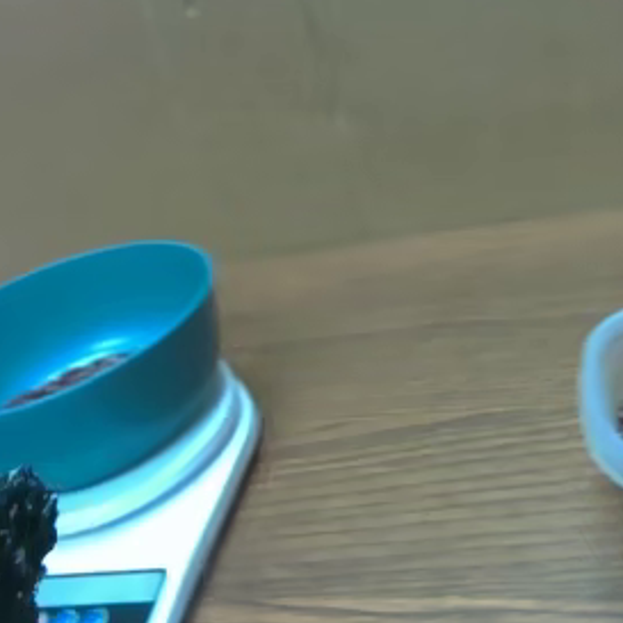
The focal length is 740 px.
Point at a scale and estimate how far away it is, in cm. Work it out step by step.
Pixel: (140, 526)
Edge pixels: (82, 489), (214, 547)
Span in the image = √((214 − 82)² + (547 − 489)²) = 144 px
Real span ≈ 6.9 cm
Distance = focal length × real span ÷ span in the image = 740 × 6.9 ÷ 144 = 35.5 cm
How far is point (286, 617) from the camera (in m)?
0.314
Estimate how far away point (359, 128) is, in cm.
61.3
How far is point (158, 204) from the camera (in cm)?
67.5
